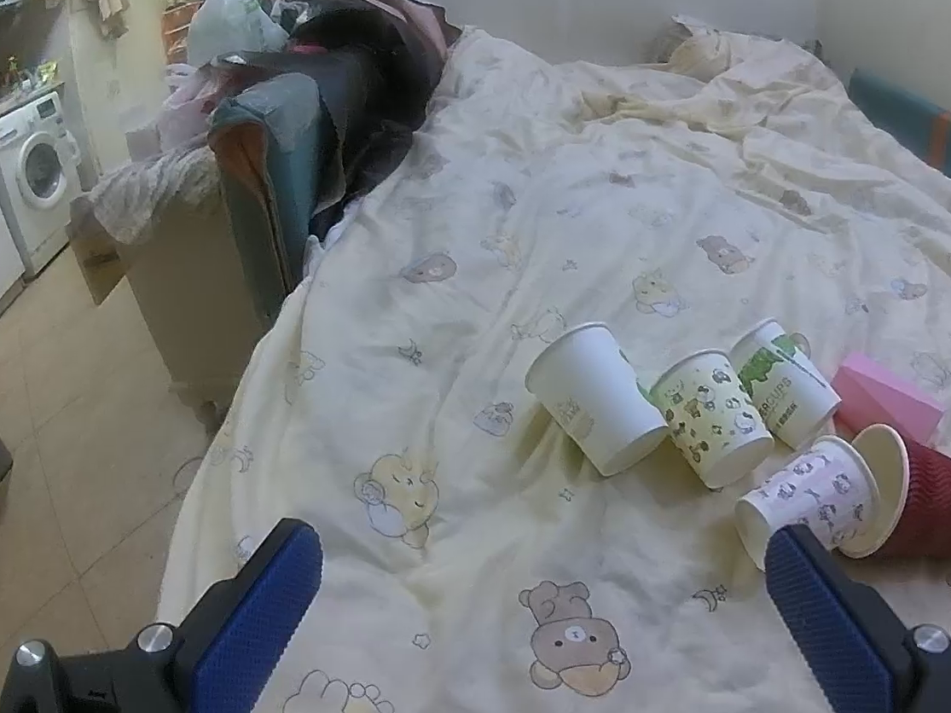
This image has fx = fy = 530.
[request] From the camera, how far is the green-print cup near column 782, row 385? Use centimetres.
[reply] 34.5 centimetres
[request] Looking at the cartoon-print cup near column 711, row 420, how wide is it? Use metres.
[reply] 0.058 metres
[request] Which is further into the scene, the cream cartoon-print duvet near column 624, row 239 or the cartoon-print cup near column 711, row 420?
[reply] the cream cartoon-print duvet
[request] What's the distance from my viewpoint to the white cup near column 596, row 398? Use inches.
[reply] 12.6 inches
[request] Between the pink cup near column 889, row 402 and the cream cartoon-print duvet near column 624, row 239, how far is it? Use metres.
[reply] 0.340 metres
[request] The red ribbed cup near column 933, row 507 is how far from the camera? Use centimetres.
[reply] 25.0 centimetres
